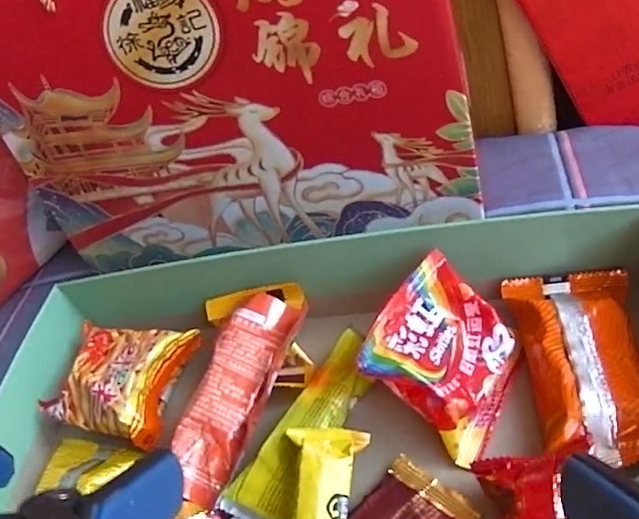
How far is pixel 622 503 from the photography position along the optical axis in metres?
0.09

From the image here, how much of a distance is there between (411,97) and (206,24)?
0.12m

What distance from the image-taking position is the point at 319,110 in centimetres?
33.9

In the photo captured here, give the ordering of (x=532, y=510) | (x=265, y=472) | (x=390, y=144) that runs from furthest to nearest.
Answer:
(x=390, y=144) > (x=265, y=472) > (x=532, y=510)

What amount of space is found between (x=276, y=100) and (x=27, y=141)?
0.631ft

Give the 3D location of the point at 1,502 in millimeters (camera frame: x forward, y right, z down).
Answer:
(295, -196, 141)

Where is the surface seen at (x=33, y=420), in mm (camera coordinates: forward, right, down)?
(336, -187, 99)

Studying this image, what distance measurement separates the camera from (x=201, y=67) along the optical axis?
1.073ft

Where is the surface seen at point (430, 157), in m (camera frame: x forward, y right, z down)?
(0.350, 0.067, -0.063)

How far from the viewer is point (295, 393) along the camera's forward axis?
0.32m

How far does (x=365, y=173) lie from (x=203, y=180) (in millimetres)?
108

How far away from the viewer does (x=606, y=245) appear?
28.3cm

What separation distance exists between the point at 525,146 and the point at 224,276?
254mm

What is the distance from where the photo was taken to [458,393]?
25.7cm

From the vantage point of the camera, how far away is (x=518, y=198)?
391 mm

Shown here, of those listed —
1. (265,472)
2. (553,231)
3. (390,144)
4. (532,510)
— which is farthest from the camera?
(390,144)

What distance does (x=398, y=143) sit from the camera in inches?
13.68

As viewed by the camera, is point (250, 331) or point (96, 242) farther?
point (96, 242)

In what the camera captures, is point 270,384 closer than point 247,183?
Yes

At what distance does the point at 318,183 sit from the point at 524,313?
159 millimetres

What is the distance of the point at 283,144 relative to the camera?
0.36 meters

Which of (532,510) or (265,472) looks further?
(265,472)

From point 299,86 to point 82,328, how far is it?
0.23 m
